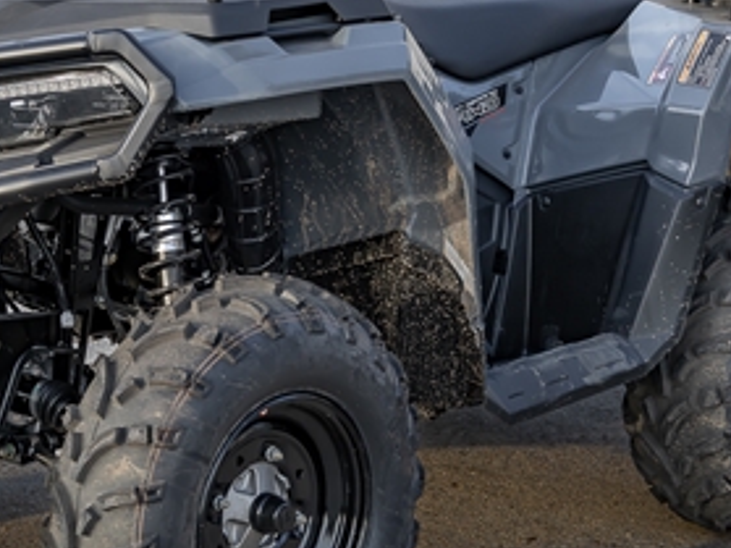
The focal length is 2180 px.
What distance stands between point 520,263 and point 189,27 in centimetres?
121

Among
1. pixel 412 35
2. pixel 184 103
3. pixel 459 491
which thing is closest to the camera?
pixel 184 103

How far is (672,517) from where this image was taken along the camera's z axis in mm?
5095

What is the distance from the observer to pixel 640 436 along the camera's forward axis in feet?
16.0

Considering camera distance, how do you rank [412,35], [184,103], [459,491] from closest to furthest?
[184,103], [412,35], [459,491]

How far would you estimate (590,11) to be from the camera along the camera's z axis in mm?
4727

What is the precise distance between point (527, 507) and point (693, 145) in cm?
96

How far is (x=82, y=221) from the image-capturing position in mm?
4088

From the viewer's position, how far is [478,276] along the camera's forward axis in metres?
4.27

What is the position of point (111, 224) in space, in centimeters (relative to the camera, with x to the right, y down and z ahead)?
(-48, -9, 410)

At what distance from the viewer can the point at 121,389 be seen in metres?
3.64

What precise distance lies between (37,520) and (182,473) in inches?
53.6

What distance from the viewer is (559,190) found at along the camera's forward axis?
4.69 metres

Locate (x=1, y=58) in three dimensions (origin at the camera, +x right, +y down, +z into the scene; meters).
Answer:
(-0.60, -0.36, 3.58)

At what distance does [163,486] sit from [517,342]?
1339mm

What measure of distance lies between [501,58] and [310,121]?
1.78 feet

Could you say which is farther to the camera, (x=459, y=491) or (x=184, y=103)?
(x=459, y=491)

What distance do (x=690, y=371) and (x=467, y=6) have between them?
3.05 ft

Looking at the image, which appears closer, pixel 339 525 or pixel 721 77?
pixel 339 525

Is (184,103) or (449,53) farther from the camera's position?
(449,53)

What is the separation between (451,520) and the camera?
5.01 m

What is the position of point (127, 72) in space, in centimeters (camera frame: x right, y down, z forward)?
(-39, -33, 360)

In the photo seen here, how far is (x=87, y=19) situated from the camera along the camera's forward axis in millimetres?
3731
